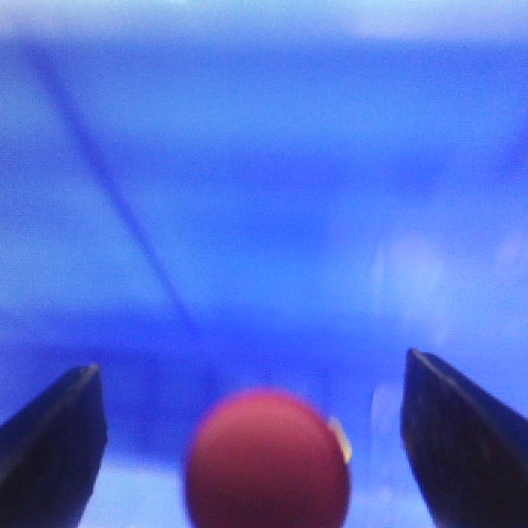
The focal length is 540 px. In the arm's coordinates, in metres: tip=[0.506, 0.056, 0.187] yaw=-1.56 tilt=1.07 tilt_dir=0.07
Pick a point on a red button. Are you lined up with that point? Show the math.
Red button: pixel (267, 460)
Spot straight below the gripper: (260, 430)
Error right in the image ≈ 0.002 m
Error up in the image ≈ -0.007 m
Image right, in the arm's axes = (cos(yaw), sin(yaw)) = (cos(-1.56), sin(-1.56)) = (0.011, -1.000)
Image up, in the arm's axes = (-sin(yaw), cos(yaw)) = (1.000, 0.011)
Move = error right × image right + error up × image up = 0.002 × (0.011, -1.000) + (-0.007) × (1.000, 0.011) = (-0.007, -0.002) m
Goal = tip + move = (0.506, 0.056) + (-0.007, -0.002) = (0.499, 0.054) m
Length of the move = √((-0.007)² + (-0.002)²) = 0.007 m
Lined up (within 0.02 m)? 0.007 < 0.02, so yes
